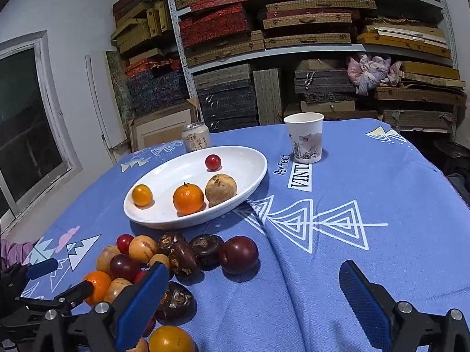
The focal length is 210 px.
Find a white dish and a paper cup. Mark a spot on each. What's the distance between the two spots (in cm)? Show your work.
White dish: at (245, 164), depth ~ 39.1 cm
Paper cup: at (304, 127), depth ~ 34.0 cm
Gap across the image ~ 11.8 cm
Depth gap = 39.1 - 34.0 = 5.1 cm
Distance = sqrt(gap across the image**2 + depth gap**2) = sqrt(11.8**2 + 5.1**2) = 12.9 cm
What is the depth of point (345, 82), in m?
1.08
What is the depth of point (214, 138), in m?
0.60
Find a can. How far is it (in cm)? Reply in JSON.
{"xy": [197, 138], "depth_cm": 44.4}
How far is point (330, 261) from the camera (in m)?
0.20
